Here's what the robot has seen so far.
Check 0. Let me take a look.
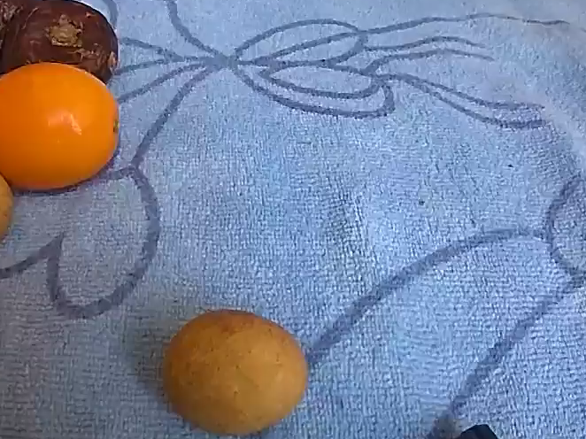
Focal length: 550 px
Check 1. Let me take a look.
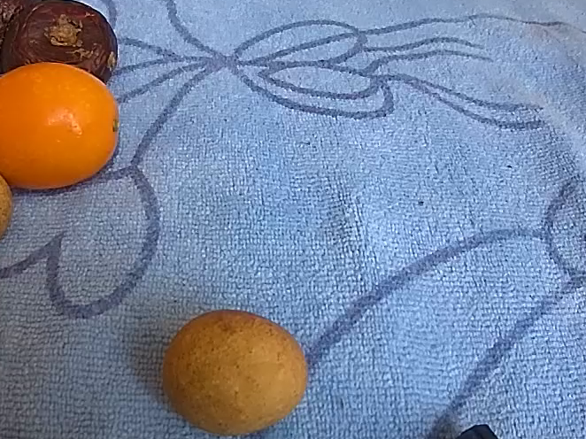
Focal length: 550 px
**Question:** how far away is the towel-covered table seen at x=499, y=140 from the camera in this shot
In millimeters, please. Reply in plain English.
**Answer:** The camera is separated from the towel-covered table seen at x=499, y=140 by 164 mm.

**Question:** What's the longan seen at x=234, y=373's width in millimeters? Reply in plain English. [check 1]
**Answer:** In reality, the longan seen at x=234, y=373 is 29 mm wide.

